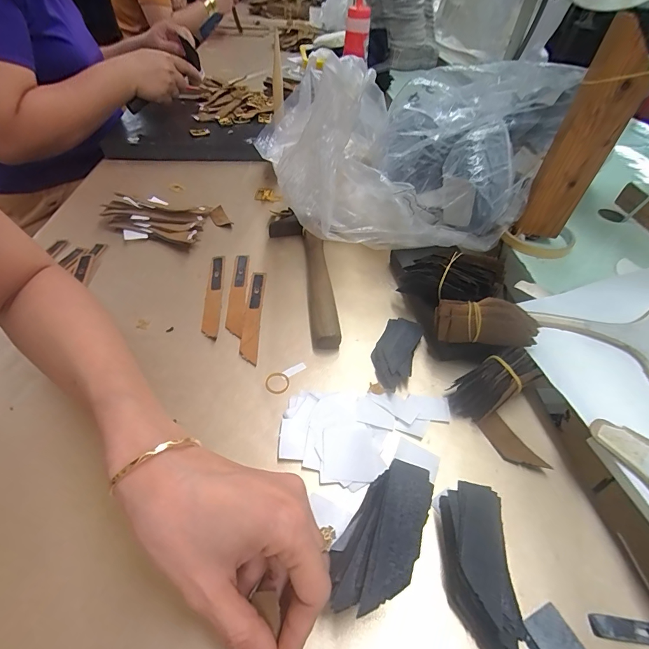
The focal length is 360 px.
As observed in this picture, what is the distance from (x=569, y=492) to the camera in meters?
0.26

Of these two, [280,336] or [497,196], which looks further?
[497,196]

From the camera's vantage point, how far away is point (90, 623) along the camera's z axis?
0.20m

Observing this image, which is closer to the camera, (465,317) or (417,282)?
(465,317)

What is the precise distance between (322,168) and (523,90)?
0.29 m

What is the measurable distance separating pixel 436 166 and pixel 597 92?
0.16 metres

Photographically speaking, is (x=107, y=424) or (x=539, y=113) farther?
(x=539, y=113)

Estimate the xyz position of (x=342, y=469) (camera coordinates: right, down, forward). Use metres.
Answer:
(0.013, 0.104, 0.260)

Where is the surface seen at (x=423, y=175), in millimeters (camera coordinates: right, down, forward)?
(117, -176, 430)

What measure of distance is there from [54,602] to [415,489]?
0.702 ft

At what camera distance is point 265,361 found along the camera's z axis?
329 mm

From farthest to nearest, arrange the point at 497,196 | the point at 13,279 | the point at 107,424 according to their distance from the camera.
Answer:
1. the point at 497,196
2. the point at 13,279
3. the point at 107,424

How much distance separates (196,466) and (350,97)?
1.072 feet

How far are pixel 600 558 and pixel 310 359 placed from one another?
0.24 metres

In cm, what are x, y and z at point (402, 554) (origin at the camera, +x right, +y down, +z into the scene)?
(4.1, 12.0, 18.9)

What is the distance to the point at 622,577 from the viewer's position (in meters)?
0.22

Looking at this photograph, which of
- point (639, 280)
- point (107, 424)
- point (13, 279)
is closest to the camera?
point (107, 424)

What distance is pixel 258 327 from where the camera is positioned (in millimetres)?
354

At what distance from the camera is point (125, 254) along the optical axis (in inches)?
17.00

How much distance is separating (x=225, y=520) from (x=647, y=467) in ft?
0.84

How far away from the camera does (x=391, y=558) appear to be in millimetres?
187

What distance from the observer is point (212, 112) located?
0.68 meters

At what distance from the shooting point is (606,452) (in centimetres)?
24.0
